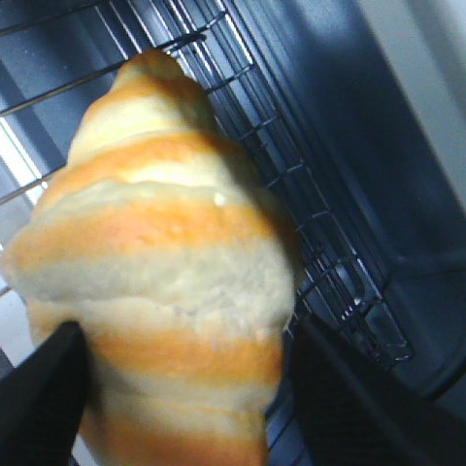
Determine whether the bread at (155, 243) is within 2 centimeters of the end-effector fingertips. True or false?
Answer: false
